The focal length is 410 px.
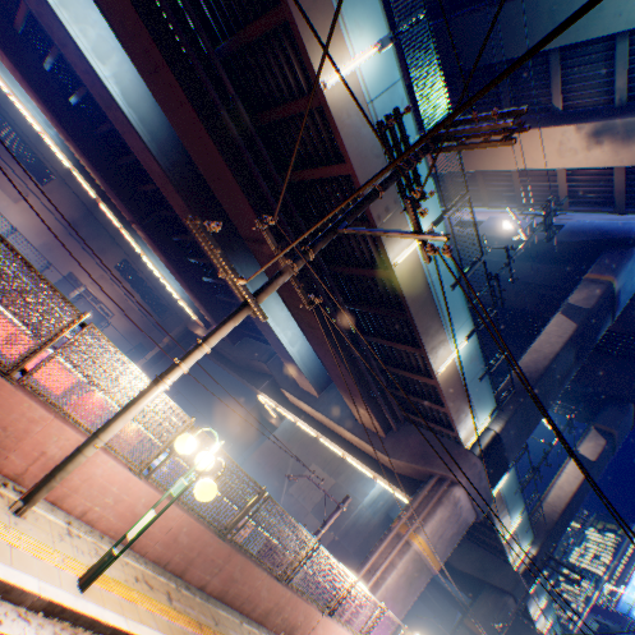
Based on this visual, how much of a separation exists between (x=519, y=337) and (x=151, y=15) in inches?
1326

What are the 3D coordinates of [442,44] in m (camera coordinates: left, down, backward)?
(-6.25, -13.55, -21.66)

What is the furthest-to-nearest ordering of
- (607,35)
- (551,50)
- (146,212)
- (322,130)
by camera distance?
(146,212)
(551,50)
(607,35)
(322,130)

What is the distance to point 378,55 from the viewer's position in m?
10.5

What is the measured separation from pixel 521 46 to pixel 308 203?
13591 millimetres

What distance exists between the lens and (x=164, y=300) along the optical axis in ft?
164

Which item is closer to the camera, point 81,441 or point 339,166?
point 81,441

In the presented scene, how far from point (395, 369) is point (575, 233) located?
16066 millimetres

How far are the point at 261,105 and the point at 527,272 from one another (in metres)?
21.9

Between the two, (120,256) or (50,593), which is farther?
(120,256)

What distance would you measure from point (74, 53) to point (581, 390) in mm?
37034

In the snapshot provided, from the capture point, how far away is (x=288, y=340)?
21.8 meters

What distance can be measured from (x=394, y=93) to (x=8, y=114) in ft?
139

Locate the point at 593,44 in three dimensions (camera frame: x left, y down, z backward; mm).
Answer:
(-11910, -11695, -18753)

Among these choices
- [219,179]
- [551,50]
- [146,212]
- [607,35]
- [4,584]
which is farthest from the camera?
[146,212]

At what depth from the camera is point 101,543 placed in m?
6.13

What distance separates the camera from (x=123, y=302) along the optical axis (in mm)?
47383

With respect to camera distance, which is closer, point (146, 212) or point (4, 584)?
point (4, 584)

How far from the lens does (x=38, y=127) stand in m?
27.8

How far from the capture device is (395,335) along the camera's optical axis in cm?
1579

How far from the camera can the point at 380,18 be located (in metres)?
10.3

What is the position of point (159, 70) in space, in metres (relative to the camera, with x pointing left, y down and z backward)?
(4.24, -6.53, -11.46)

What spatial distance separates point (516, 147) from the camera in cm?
2232
